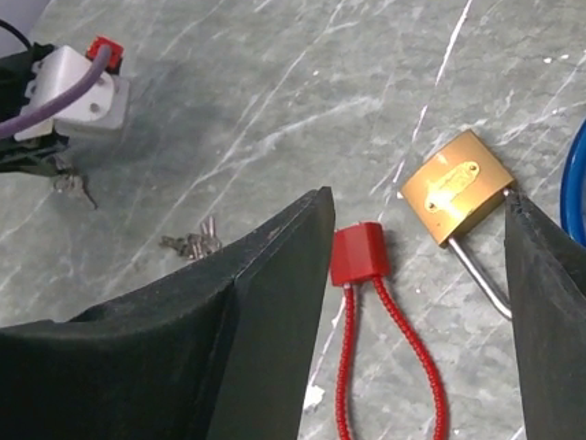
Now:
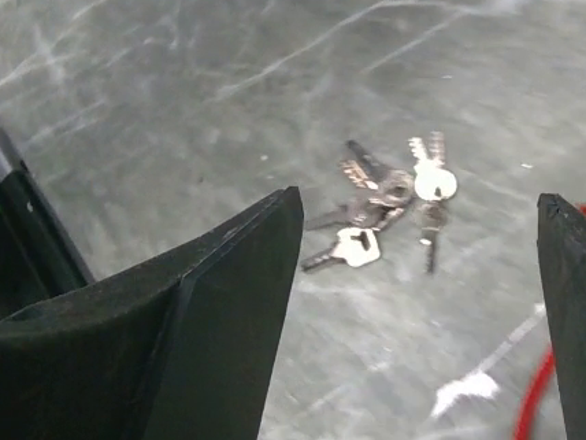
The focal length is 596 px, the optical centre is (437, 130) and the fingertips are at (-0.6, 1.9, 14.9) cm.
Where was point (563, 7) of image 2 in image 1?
[300, 132]
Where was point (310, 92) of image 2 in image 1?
[164, 258]
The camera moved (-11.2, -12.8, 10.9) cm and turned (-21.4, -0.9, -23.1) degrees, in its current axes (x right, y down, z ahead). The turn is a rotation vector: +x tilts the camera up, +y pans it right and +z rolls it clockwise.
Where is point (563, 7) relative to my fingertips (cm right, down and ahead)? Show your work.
Match in image 1: (300, 132)
Lens distortion: small
Without the rotation = (300, 132) rotated by (21.4, 0.9, 23.1) degrees = (356, -154)
Shift in x = 356 - 563 = -207 px
Pixels from centre = 356 - 437 = -81 px
Depth = (focal length × move right - pixels from centre × move ahead) / shift = (596 × (-11.2) - (-81) × 10.9) / (-207) = (-6675.2 - (-882.9)) / (-207) = -5792.3 / (-207) = 28.0 cm
Right of the camera = (x - centre x) × depth / focal length = (563 - 437) × 28.0 / 596 = 5.9 cm
Down from the camera = (y - centre y) × depth / focal length = (7 - 130) × 28.0 / 596 = -5.8 cm
Offset = (right, down, depth) - fingertips = (5.9, -5.8, 28.0) - (-0.6, 1.9, 14.9) = (6.5, -7.7, 13.1) cm
Between the fingers? no
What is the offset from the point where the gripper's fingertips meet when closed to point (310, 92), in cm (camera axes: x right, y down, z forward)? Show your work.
Match in image 1: (164, 258)
Lens distortion: small
Without the rotation = (164, 258) rotated by (21.4, 0.9, 23.1) degrees = (185, -80)
Shift in y = -80 - 92 = -172 px
Pixels from centre = -80 - 130 = -210 px
Depth = (focal length × move down - pixels from centre × move ahead) / shift = (596 × (-12.8) - (-210) × 10.9) / (-172) = (-7628.8 - (-2289)) / (-172) = -5339.8 / (-172) = 31.0 cm
Right of the camera = (x - centre x) × depth / focal length = (310 - 437) × 31.0 / 596 = -6.6 cm
Down from the camera = (y - centre y) × depth / focal length = (92 - 130) × 31.0 / 596 = -2.0 cm
Offset = (right, down, depth) - fingertips = (-6.6, -2.0, 31.0) - (-0.6, 1.9, 14.9) = (-6.0, -3.9, 16.1) cm
Between the fingers? no
